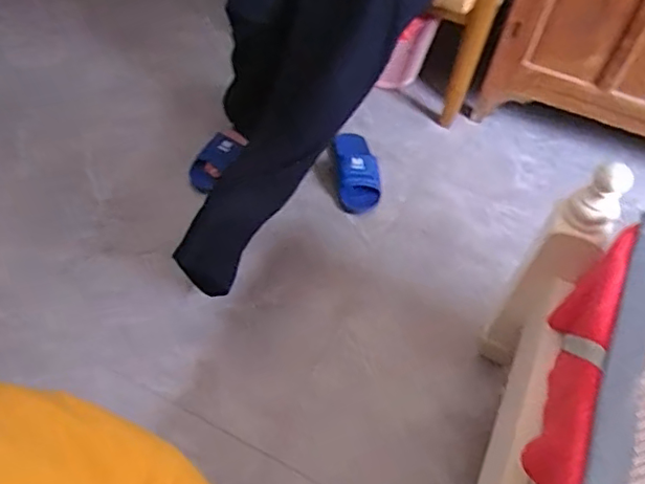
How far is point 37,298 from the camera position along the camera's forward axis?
1.061 m

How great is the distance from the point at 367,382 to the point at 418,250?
391 millimetres

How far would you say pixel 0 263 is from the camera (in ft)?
3.556

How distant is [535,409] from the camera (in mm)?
775

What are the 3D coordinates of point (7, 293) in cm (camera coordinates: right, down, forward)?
(-58.5, 9.6, 106.3)

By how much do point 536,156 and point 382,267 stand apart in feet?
1.838

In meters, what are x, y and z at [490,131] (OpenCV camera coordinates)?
(0.441, -0.291, 1.594)

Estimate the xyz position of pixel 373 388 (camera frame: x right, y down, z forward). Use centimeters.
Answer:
(9.0, 26.0, 106.3)

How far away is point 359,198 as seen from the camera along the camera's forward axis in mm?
1343

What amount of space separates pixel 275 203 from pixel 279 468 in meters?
0.462

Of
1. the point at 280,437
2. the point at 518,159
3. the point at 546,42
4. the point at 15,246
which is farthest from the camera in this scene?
the point at 518,159

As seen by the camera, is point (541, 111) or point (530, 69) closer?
point (530, 69)

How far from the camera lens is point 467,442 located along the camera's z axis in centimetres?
104.2

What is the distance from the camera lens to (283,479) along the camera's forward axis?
92.4cm

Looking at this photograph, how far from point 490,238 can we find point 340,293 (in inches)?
15.58

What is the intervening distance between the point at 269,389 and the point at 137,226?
475 mm

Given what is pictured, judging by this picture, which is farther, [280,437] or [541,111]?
[541,111]

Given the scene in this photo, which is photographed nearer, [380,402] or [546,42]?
[380,402]

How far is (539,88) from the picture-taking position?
1.468 metres

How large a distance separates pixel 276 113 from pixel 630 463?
82.8 cm

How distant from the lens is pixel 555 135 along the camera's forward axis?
1612mm

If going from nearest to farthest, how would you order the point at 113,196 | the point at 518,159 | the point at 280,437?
the point at 280,437
the point at 113,196
the point at 518,159

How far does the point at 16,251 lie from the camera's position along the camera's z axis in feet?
3.609
